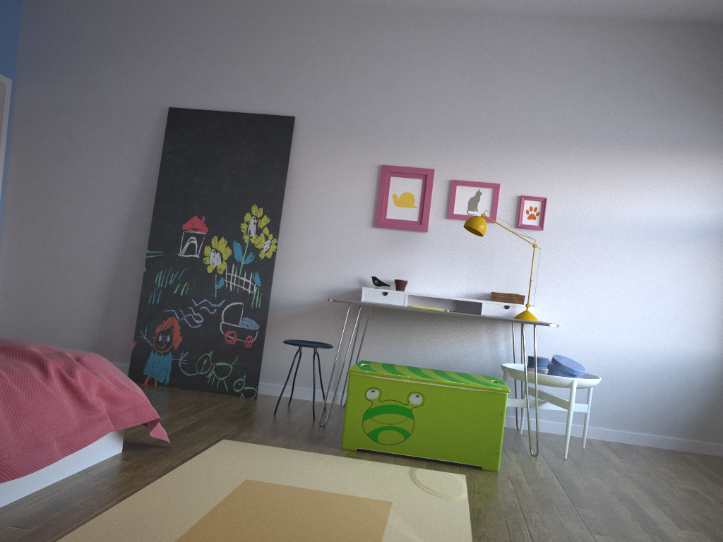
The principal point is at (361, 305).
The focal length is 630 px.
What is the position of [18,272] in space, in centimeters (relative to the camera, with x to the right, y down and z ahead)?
(-264, -25, 481)

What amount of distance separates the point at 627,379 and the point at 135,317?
3.54 m

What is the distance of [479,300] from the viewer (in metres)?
4.13

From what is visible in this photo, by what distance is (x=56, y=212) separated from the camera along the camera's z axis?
476 cm

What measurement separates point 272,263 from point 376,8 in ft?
6.39

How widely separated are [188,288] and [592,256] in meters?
2.81

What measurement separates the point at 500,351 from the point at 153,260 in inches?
100

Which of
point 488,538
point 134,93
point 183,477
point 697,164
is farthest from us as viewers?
point 134,93

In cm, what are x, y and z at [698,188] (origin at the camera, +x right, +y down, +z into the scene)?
(223, -78, 414)

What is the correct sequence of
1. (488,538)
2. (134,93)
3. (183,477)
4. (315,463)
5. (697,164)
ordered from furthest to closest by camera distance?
(134,93) → (697,164) → (315,463) → (183,477) → (488,538)

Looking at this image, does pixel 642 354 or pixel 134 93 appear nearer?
pixel 642 354

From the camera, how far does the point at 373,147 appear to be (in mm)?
4427

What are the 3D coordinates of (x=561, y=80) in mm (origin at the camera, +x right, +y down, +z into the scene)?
(1361, -1532, 4251)

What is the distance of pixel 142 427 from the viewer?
3203 millimetres

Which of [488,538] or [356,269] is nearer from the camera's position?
[488,538]

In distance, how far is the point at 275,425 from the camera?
11.7 feet

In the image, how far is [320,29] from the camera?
14.7 ft

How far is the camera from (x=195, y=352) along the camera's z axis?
4.40m

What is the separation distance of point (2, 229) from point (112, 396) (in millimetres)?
3113

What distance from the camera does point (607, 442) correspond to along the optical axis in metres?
4.17

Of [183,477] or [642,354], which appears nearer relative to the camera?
[183,477]

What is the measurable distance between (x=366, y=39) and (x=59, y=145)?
2444mm

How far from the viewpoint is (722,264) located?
4117mm
